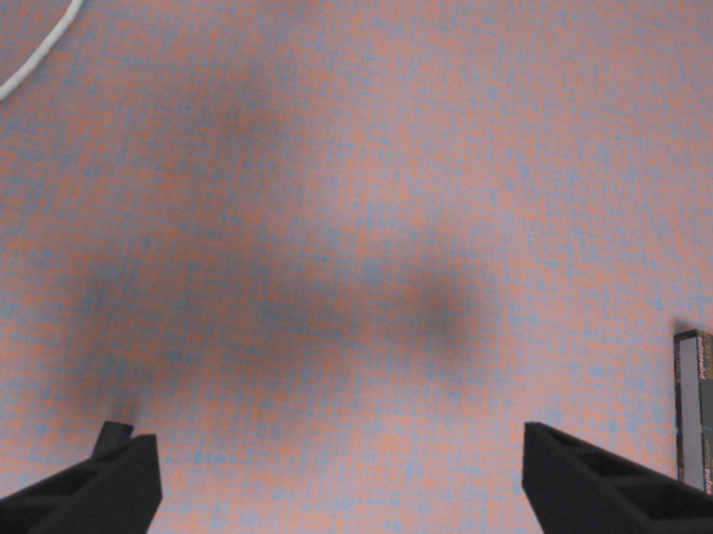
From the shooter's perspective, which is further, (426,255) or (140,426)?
(426,255)

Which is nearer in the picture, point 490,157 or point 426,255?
point 426,255

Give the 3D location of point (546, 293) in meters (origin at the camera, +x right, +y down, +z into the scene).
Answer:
(0.081, 0.011, 0.190)

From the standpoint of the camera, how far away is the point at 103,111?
0.176 meters

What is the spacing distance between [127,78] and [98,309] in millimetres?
99

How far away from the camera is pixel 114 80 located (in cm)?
18.3

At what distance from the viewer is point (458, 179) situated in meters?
0.203

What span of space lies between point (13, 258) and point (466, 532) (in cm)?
17.5

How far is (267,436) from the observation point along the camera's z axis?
0.477ft

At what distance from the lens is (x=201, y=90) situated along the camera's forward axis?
0.625 ft

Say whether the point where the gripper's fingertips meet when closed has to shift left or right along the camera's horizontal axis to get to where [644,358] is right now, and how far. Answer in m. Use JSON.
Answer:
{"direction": "right", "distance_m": 0.125}

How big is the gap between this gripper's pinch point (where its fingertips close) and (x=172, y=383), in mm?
72

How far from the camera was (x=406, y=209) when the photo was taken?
7.50 inches

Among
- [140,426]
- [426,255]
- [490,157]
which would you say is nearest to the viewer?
[140,426]

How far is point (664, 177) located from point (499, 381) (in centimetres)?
15.3

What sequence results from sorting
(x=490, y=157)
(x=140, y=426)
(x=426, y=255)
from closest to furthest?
1. (x=140, y=426)
2. (x=426, y=255)
3. (x=490, y=157)

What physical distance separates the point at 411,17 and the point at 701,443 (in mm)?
234

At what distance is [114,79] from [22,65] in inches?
1.31

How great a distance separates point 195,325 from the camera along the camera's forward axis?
0.154 metres

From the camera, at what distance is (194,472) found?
13.7 centimetres

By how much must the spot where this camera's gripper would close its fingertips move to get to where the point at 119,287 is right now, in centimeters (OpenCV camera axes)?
(-7.8, -3.6, 5.2)

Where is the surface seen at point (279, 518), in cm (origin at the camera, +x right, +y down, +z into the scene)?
(-2.4, 7.8, 13.8)

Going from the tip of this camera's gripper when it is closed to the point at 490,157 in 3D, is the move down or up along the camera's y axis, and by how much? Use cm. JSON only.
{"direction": "up", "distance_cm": 9.6}

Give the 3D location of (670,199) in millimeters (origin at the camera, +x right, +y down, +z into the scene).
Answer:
(160, -34, 228)

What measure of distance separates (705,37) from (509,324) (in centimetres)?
26.6

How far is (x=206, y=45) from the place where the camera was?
0.657 ft
